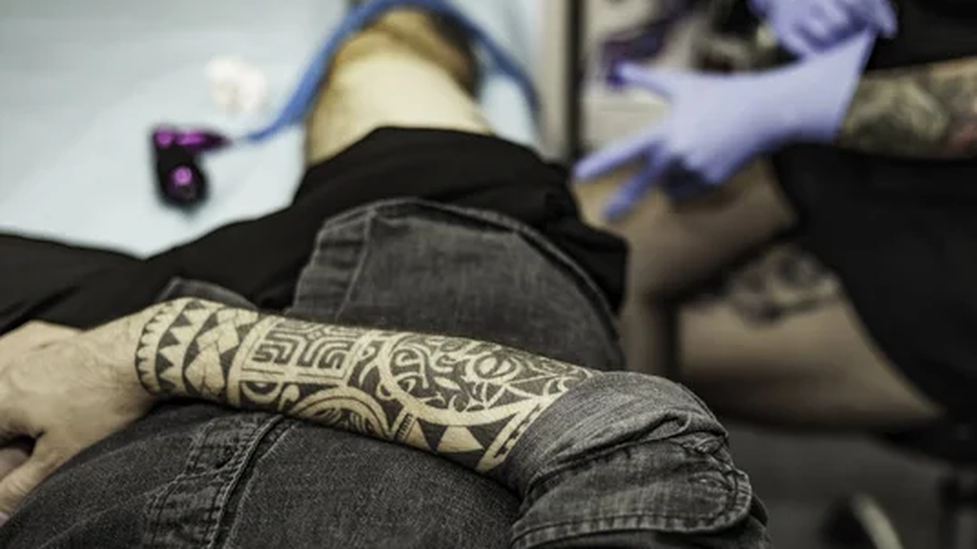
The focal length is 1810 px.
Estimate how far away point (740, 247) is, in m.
1.263
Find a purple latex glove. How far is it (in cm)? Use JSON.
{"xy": [731, 121], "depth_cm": 122.0}
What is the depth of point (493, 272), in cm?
104.1
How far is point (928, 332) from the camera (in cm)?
118.7
